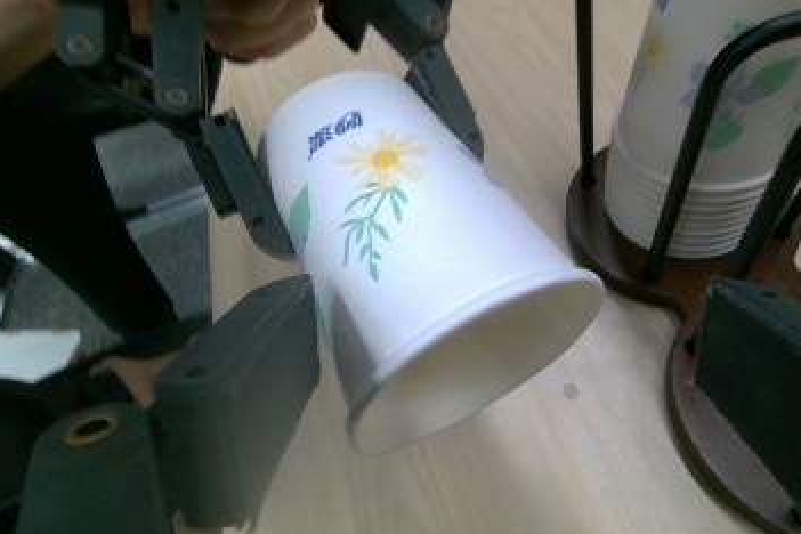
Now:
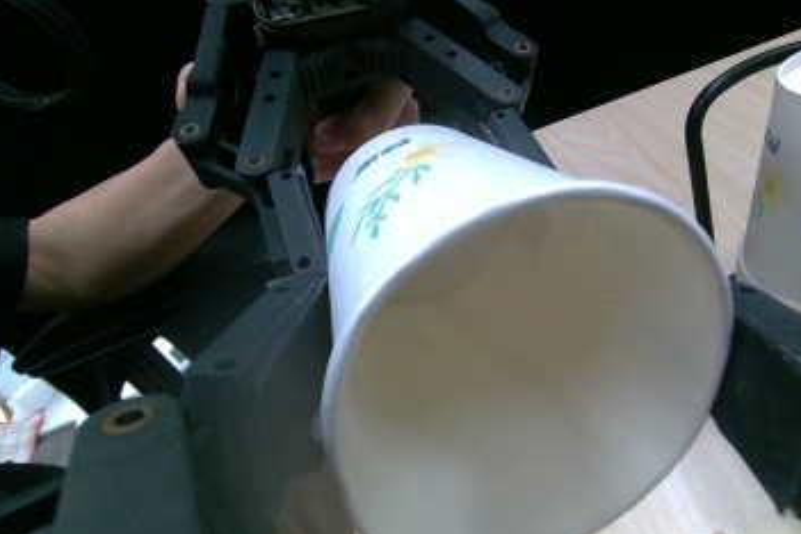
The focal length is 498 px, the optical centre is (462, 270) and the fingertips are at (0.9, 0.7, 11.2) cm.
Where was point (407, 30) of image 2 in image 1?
out of view
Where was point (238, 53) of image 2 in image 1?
out of view
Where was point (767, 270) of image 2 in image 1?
[639, 141]
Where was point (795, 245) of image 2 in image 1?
[667, 115]
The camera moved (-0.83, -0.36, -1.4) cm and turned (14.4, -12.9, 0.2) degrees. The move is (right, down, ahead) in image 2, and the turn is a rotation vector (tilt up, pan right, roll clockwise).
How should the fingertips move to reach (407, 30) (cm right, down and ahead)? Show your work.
Match in image 1: out of view, so can't triangulate
Depth by eye: about 15.8 cm
Right of the camera = (x - centre x) * depth / focal length = (407 - 462) * 15.8 / 498 = -1.7 cm
Down from the camera = (y - centre y) * depth / focal length = (30 - 270) * 15.8 / 498 = -7.6 cm
Offset = (right, down, depth) - fingertips = (-1.7, -7.6, 15.8) - (0.9, 0.7, 11.2) = (-2.6, -8.3, 4.6) cm
Between the fingers? no
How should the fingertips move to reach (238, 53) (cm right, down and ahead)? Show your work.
Match in image 1: out of view, so can't triangulate
Depth by eye: about 15.5 cm
Right of the camera = (x - centre x) * depth / focal length = (238 - 462) * 15.5 / 498 = -7.0 cm
Down from the camera = (y - centre y) * depth / focal length = (53 - 270) * 15.5 / 498 = -6.8 cm
Offset = (right, down, depth) - fingertips = (-7.0, -6.8, 15.5) - (0.9, 0.7, 11.2) = (-7.9, -7.5, 4.3) cm
Between the fingers? no
